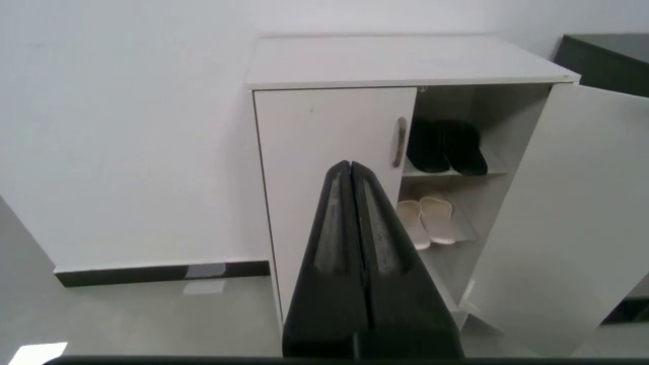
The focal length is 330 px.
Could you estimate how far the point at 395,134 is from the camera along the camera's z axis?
501 mm

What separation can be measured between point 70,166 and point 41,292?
49.0 centimetres

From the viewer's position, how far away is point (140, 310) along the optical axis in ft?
3.036

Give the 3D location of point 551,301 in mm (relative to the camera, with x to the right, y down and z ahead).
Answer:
(446, 226, 646)

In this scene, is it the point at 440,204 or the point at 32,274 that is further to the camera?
the point at 32,274

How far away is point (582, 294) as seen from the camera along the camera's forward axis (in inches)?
23.67

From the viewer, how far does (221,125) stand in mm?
722

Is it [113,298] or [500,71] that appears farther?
[113,298]

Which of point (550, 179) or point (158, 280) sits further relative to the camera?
point (158, 280)

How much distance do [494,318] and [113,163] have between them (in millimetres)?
940

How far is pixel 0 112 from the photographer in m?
0.658

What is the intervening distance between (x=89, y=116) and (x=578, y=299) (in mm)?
1026

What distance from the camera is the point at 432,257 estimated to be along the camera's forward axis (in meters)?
0.927

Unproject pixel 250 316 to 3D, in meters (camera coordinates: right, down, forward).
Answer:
(-0.204, 0.361, 0.919)

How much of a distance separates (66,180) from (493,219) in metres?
0.951

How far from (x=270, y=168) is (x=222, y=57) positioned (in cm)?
27.7

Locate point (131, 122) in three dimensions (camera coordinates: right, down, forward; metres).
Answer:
(-0.409, -0.138, 0.697)

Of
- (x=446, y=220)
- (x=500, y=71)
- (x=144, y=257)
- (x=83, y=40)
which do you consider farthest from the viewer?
(x=144, y=257)

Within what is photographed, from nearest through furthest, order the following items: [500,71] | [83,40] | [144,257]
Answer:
[500,71], [83,40], [144,257]

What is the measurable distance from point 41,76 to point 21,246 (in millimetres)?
766

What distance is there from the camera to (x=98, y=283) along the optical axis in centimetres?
98.0

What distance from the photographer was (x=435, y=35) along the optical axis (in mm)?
645

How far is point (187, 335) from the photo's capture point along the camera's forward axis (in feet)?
2.864
